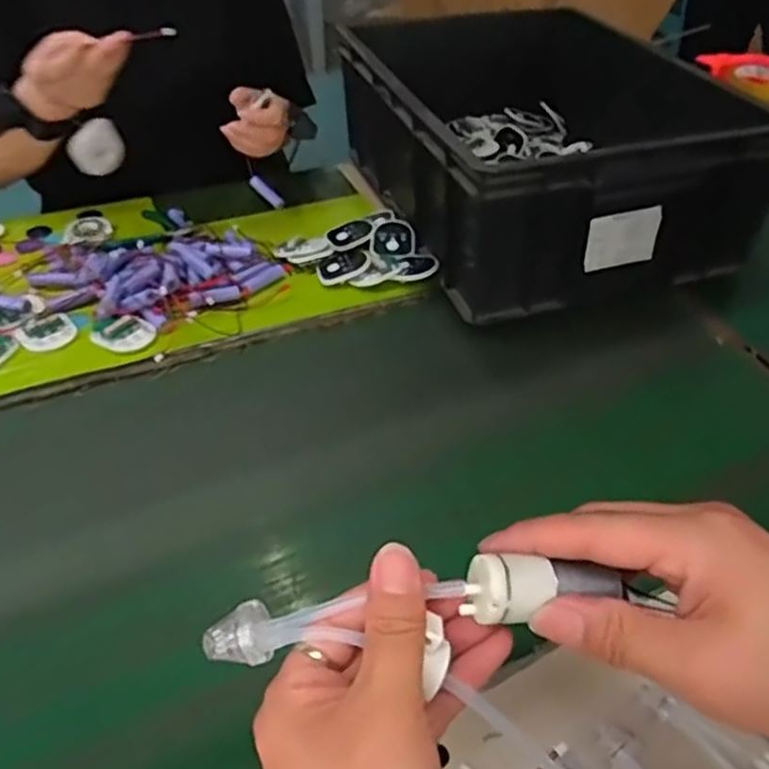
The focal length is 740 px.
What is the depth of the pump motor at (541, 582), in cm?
29.0
